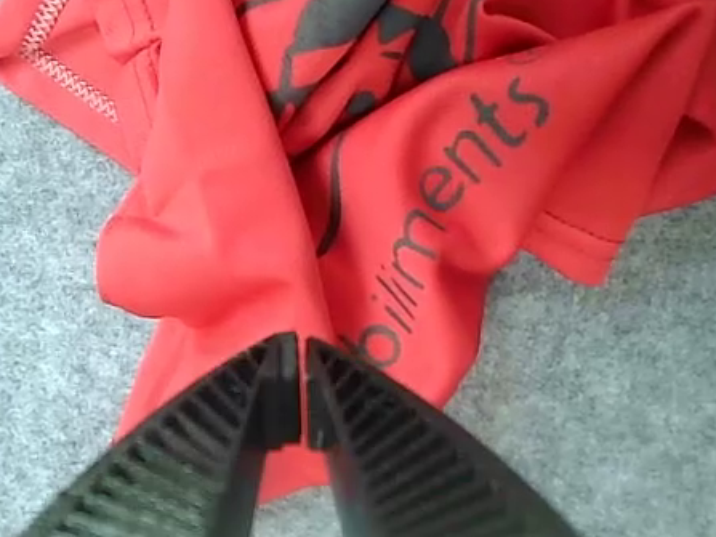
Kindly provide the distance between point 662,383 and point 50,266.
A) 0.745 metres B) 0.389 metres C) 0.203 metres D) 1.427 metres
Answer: C)
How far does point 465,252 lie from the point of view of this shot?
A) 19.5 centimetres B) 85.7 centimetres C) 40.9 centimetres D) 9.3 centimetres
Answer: A)
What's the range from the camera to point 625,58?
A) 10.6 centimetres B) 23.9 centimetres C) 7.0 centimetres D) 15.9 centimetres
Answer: D)
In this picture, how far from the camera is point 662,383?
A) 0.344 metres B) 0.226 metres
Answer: B)
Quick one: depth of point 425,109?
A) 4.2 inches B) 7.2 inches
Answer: B)
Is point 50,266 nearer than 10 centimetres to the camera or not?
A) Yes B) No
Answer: B)
